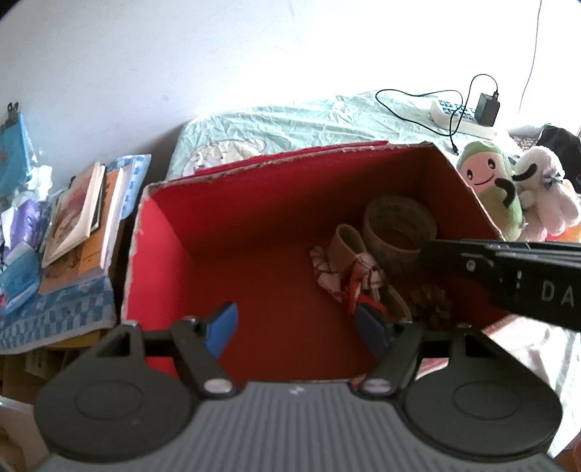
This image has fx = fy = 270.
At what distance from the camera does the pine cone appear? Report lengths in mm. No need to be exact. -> ~242 mm.
